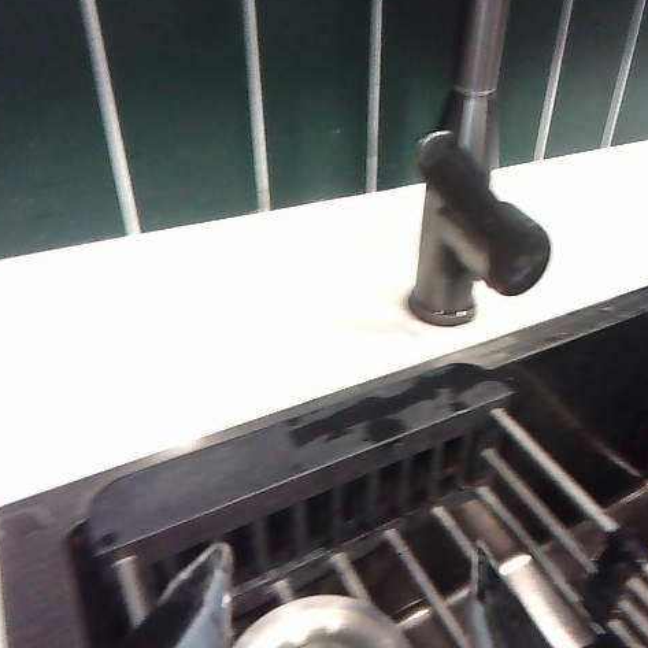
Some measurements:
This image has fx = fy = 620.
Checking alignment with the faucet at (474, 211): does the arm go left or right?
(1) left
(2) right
2

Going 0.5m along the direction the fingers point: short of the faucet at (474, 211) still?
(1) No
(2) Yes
1

